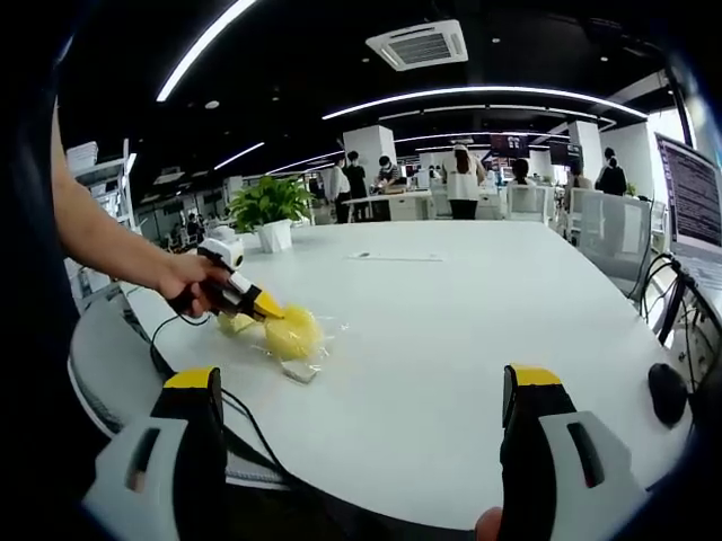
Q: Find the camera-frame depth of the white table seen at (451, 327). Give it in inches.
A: 13.2 inches
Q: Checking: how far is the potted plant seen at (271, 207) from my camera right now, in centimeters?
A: 89.5 centimeters
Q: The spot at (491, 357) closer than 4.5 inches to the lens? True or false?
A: false
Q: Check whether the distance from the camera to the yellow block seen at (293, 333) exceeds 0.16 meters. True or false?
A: true
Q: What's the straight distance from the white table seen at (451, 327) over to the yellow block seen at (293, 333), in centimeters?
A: 23.2 centimeters
